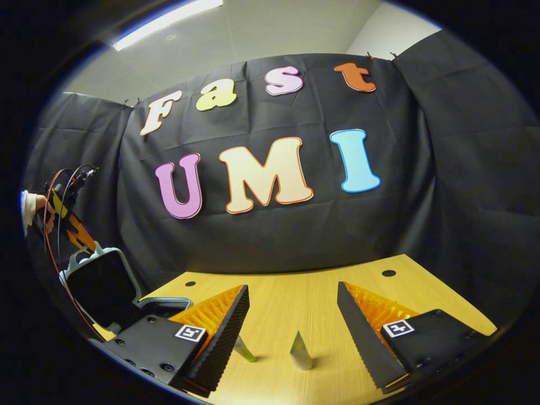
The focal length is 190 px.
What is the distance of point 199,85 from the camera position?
788 mm

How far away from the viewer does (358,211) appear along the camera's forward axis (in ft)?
2.169

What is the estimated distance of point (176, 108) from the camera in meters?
0.809

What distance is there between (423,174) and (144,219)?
58.54 inches

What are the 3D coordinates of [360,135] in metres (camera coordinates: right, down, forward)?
(0.380, -0.334, 0.654)

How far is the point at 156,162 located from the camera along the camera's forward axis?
82.7 cm

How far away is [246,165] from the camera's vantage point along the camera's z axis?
29.08 inches

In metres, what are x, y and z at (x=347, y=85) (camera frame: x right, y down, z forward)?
(0.363, -0.684, 0.658)

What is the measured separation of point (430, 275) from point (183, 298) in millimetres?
890

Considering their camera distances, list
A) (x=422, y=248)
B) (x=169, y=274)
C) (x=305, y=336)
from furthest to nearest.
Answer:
(x=169, y=274) → (x=422, y=248) → (x=305, y=336)

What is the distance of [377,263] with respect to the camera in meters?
0.630

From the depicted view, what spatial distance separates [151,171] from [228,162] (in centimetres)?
50.3

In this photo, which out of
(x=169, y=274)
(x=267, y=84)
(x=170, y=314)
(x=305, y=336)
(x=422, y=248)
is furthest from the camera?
(x=169, y=274)

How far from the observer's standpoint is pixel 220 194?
2.495 feet

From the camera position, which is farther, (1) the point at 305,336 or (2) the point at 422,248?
(2) the point at 422,248

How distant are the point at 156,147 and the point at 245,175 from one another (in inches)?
23.72

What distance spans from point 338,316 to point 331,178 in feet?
1.861

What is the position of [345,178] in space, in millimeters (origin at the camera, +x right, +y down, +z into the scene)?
(301, -115, 672)

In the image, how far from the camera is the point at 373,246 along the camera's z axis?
0.660 metres

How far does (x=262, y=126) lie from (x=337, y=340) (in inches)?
35.49

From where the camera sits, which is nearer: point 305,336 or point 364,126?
point 305,336

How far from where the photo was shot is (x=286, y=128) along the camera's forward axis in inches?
28.16
